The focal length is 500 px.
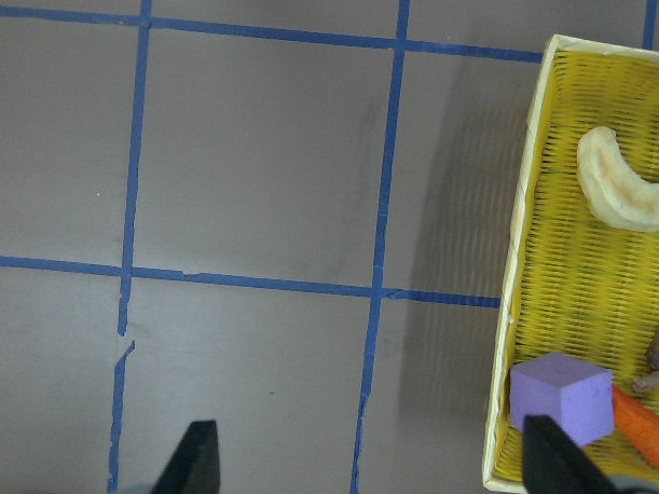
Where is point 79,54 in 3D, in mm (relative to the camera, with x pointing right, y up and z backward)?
(-238, 183, -475)

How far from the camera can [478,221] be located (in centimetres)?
48.5

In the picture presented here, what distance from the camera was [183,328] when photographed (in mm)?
490

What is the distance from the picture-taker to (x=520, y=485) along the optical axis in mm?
423

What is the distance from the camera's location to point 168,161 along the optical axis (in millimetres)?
481

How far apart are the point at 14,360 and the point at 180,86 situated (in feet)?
1.035

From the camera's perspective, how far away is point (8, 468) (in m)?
0.498

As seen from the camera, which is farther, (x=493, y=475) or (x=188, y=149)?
(x=188, y=149)

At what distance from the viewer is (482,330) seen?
0.491 m

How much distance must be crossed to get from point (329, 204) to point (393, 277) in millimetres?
94

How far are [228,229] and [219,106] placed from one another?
0.386 ft

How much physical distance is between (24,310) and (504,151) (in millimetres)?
493

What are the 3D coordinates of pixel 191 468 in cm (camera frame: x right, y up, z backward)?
(-3.3, -5.3, -11.9)

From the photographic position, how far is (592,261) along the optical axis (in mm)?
481

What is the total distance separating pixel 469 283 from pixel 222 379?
26.0 centimetres

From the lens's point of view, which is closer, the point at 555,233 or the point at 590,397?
the point at 590,397

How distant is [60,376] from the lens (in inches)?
19.41

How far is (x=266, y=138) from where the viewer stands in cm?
48.0

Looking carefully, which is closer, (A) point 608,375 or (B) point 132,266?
(A) point 608,375

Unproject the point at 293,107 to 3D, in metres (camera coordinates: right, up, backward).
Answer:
(-0.034, 0.133, -0.478)

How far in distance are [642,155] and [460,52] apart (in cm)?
19.9
